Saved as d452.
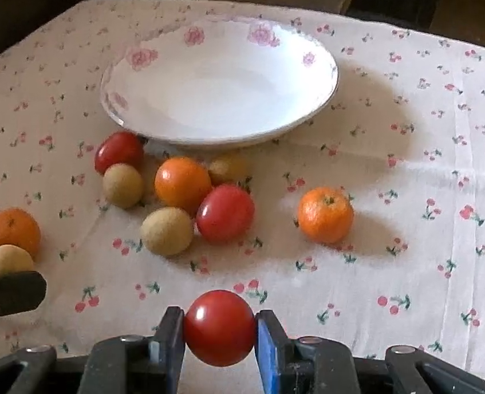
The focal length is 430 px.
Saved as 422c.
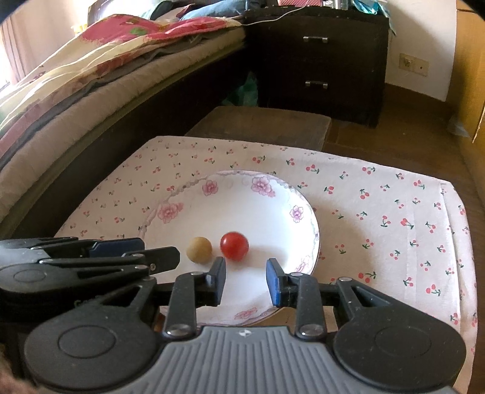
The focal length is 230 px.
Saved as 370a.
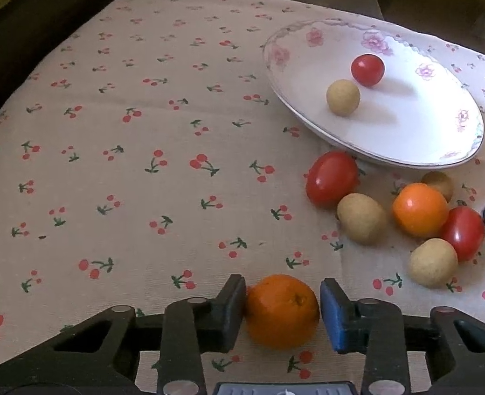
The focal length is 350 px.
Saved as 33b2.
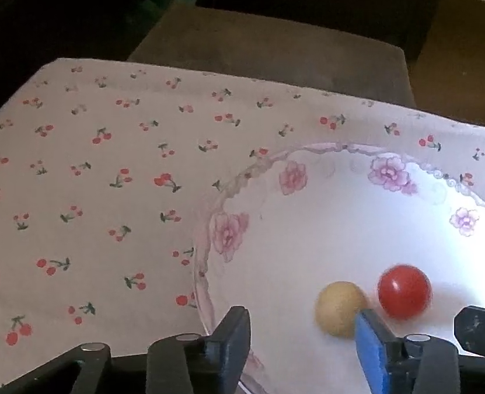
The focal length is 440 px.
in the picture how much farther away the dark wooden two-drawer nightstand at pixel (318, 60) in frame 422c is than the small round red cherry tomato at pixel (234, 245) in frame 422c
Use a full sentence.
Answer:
The front-to-back separation from the small round red cherry tomato at pixel (234, 245) in frame 422c back to the dark wooden two-drawer nightstand at pixel (318, 60) in frame 422c is 19.3 inches.
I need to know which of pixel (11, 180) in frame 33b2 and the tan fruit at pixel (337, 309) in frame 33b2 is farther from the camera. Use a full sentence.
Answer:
As for pixel (11, 180) in frame 33b2 and the tan fruit at pixel (337, 309) in frame 33b2, the farther away is pixel (11, 180) in frame 33b2.
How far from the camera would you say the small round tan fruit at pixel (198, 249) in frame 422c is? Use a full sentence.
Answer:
From the lens, the small round tan fruit at pixel (198, 249) in frame 422c is about 8.7 inches away.
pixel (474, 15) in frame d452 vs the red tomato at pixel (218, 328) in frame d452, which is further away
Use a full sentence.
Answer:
Comparing pixel (474, 15) in frame d452 with the red tomato at pixel (218, 328) in frame d452, the object at greater depth is pixel (474, 15) in frame d452.
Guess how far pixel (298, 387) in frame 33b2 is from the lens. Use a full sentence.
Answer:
The camera sees pixel (298, 387) in frame 33b2 at a depth of 7.0 inches.
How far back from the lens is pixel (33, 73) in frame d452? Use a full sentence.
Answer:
In camera coordinates, pixel (33, 73) in frame d452 has a depth of 15.5 inches.
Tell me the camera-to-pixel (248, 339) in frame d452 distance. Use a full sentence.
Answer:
The z-distance from the camera to pixel (248, 339) in frame d452 is 5.3 inches.
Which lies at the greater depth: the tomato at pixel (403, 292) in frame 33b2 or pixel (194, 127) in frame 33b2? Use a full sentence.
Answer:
For the tomato at pixel (403, 292) in frame 33b2 versus pixel (194, 127) in frame 33b2, the deeper object is pixel (194, 127) in frame 33b2.
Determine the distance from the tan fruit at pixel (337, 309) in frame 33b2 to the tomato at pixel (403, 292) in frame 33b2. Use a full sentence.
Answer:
Taking depth into account, the tan fruit at pixel (337, 309) in frame 33b2 and the tomato at pixel (403, 292) in frame 33b2 are 1.4 inches apart.
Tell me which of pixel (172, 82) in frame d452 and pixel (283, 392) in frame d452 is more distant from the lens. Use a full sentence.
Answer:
Between pixel (172, 82) in frame d452 and pixel (283, 392) in frame d452, the greater distance from the camera belongs to pixel (172, 82) in frame d452.
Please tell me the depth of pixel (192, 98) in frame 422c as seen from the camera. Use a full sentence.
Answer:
Along the camera's viewing axis, pixel (192, 98) in frame 422c is 23.1 inches out.
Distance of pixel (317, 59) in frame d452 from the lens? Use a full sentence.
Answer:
The depth of pixel (317, 59) in frame d452 is 13.4 inches.
